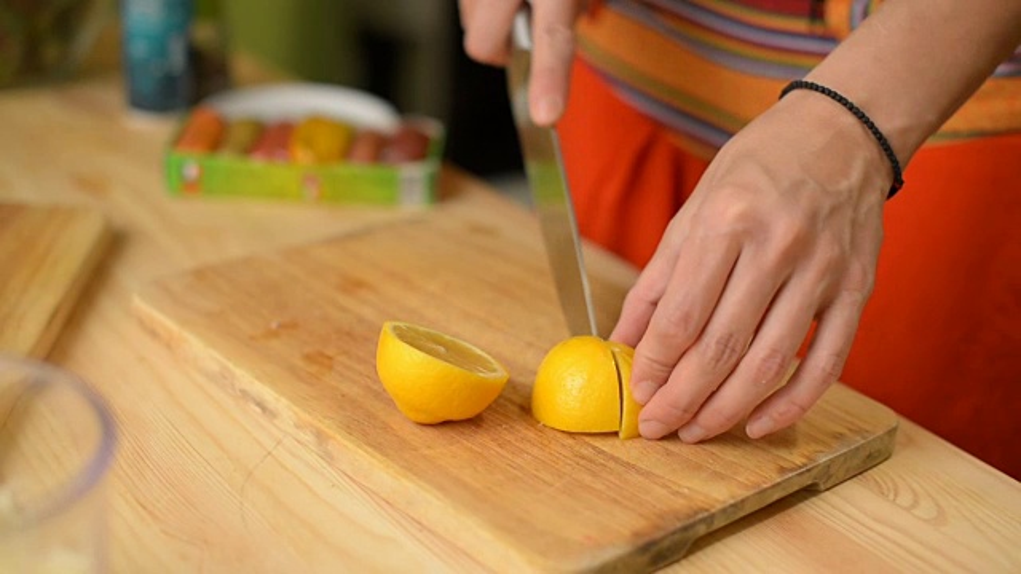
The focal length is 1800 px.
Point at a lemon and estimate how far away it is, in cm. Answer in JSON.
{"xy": [436, 373], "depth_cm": 77.4}
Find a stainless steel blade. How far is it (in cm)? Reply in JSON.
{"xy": [549, 188], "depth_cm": 89.8}
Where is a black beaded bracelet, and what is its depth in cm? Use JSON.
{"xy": [862, 118], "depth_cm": 79.1}
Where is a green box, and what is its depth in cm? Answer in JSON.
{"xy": [307, 177], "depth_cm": 109.0}
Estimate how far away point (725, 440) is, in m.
0.810
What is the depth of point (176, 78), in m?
1.214
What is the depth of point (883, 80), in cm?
79.6
